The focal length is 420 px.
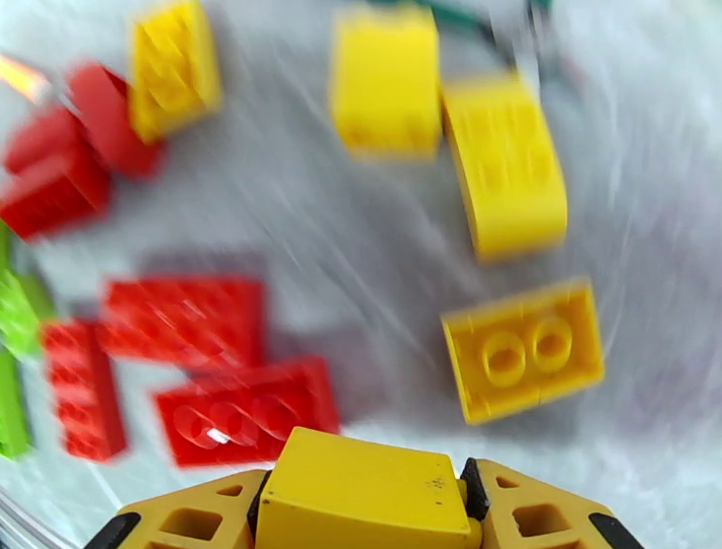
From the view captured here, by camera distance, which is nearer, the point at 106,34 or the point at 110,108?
the point at 110,108

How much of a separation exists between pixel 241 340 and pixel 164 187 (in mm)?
77

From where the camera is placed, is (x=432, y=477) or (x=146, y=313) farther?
(x=146, y=313)

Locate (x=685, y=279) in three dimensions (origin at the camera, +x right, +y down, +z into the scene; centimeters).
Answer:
(13.2, 0.1, 12.8)

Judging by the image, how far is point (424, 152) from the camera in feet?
0.456

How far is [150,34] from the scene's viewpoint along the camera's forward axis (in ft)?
0.449

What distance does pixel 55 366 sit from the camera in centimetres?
14.1

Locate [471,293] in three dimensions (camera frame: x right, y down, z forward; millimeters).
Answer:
(38, 6, 140)

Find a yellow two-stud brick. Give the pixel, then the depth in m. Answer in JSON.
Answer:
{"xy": [521, 353], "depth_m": 0.117}

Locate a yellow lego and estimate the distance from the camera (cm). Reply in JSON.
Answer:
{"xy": [360, 530], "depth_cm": 5.8}

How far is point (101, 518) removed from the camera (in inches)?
6.38

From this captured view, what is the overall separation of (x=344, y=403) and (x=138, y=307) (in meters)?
0.083

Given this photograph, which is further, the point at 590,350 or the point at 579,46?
the point at 579,46

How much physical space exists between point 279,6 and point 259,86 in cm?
4.3

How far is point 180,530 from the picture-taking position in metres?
0.061

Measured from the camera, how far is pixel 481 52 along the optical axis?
0.140 meters

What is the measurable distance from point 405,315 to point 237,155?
0.088m

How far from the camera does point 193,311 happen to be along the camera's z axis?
13.3cm

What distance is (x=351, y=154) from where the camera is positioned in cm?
14.6
